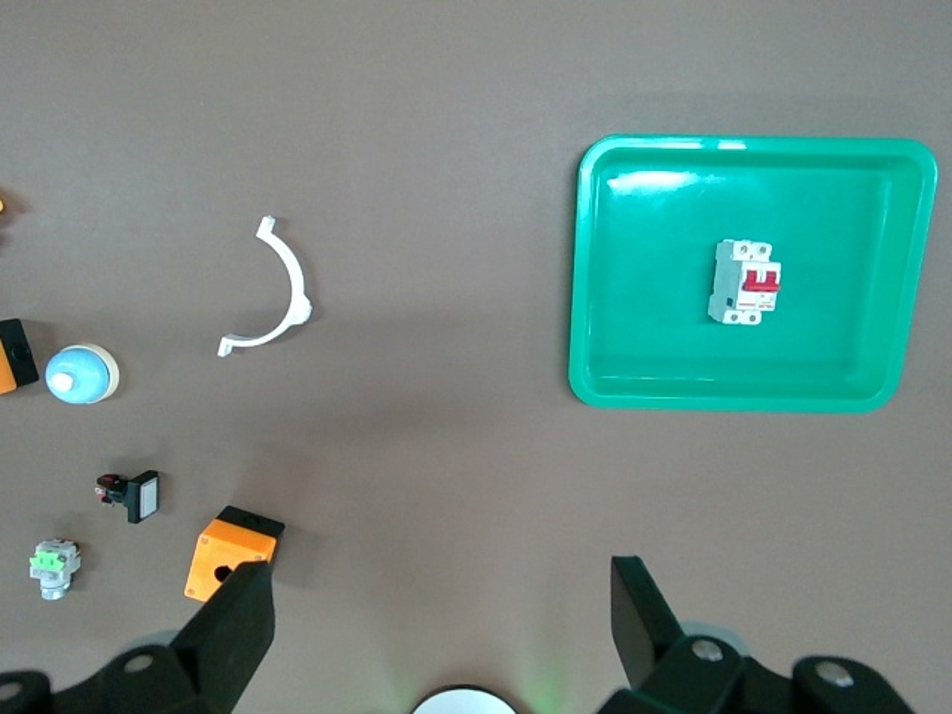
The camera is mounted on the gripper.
the white circuit breaker located at (745,271) left or right of hand: Right
remaining gripper advance to the white circuit breaker located at (745,271): 35.9 cm
